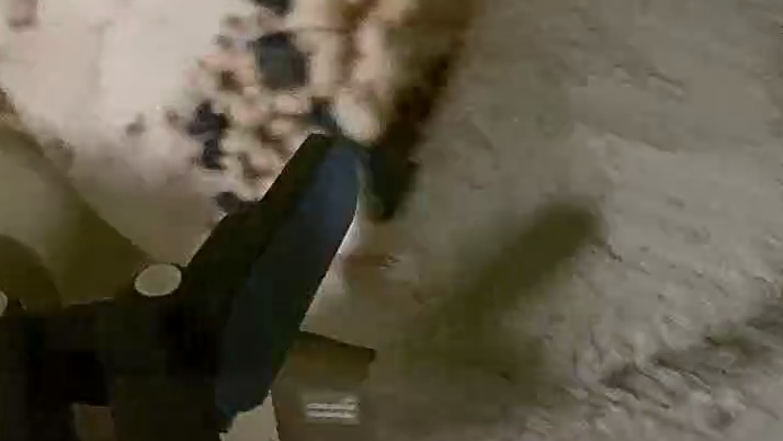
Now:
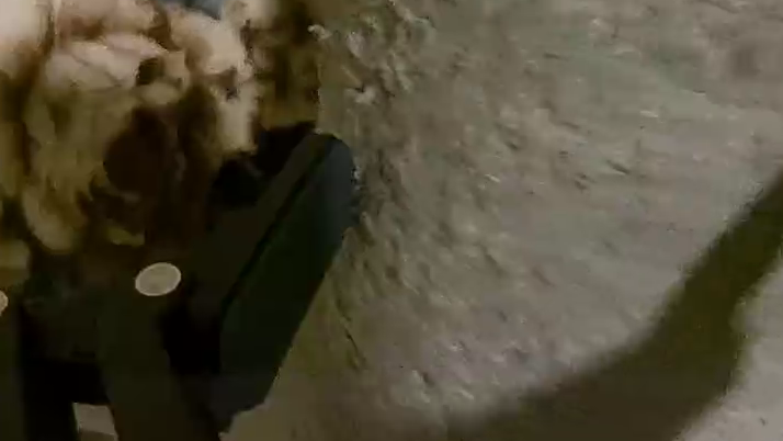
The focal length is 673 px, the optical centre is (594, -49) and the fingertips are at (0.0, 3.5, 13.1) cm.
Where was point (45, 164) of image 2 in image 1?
[368, 71]
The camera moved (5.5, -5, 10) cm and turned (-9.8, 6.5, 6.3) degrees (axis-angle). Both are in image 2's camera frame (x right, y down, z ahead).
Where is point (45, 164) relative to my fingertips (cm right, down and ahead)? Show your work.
Same point in image 1: (368, 71)
Lens distortion: too large to triangulate
Estimated depth ≈ 15.0 cm
Right of the camera ≈ -17.2 cm
Down from the camera ≈ 6.7 cm
Offset = (right, down, depth) - fingertips = (-17.2, 6.7, 15.0) - (0.0, 3.5, 13.1) = (-17.2, 3.2, 1.9) cm
If I closed now, would that point be between the fingertips? no
